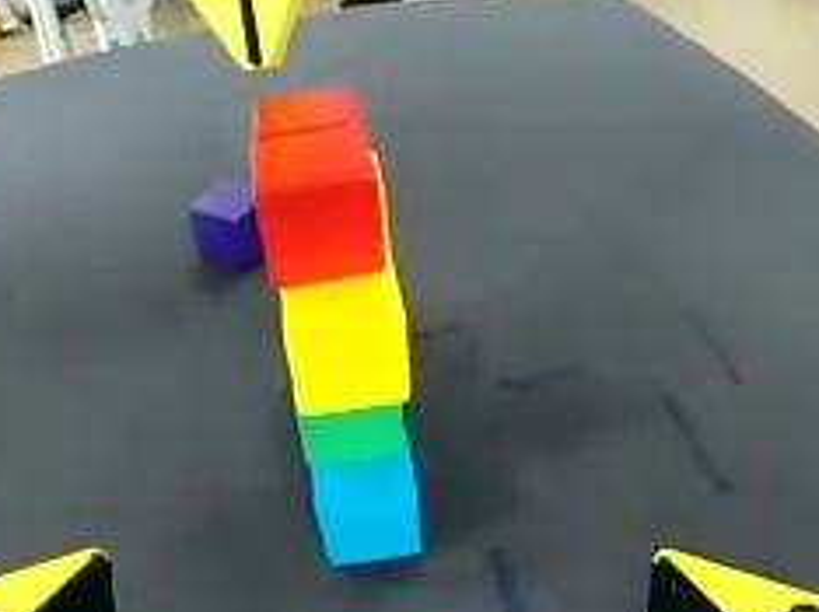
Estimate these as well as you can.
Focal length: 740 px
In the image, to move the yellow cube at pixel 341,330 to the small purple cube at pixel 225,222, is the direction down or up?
up
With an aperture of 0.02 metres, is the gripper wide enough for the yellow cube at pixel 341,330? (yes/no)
No.
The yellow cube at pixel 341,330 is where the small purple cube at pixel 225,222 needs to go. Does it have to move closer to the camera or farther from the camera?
closer
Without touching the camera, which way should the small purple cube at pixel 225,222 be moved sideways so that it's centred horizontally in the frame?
right
